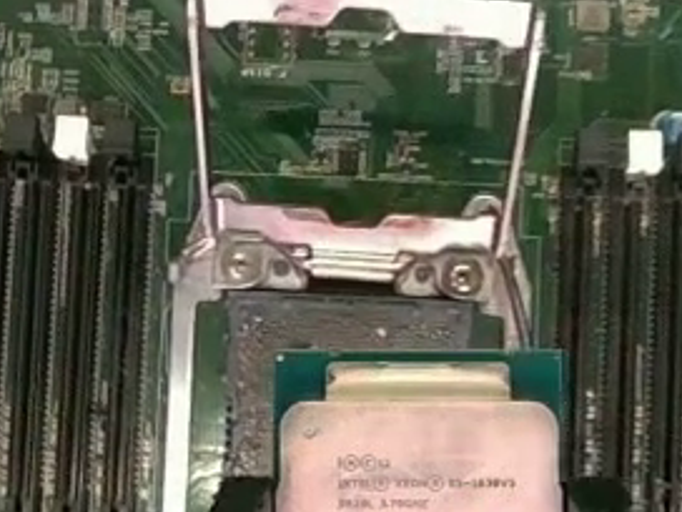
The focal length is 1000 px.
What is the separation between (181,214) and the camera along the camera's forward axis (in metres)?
0.215

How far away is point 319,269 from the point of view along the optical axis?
210mm

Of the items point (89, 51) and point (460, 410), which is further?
point (89, 51)

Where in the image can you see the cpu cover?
(322,6)

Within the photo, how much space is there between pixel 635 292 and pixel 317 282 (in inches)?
2.63

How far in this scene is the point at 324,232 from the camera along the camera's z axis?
0.680 feet

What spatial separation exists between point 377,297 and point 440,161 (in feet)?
0.104

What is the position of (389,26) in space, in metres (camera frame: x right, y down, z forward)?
(0.010, -0.048, 0.205)

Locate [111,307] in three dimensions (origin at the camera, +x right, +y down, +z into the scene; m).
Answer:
(-0.049, 0.011, 0.216)

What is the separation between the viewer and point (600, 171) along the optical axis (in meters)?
0.198

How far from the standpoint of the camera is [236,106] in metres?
0.214

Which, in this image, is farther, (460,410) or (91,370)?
(91,370)

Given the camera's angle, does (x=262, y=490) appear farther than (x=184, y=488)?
No

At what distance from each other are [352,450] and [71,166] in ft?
0.296

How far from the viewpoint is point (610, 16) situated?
0.688ft

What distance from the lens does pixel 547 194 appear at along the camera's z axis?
212 mm

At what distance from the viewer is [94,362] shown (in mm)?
217

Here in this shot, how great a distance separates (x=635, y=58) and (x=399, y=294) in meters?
0.072
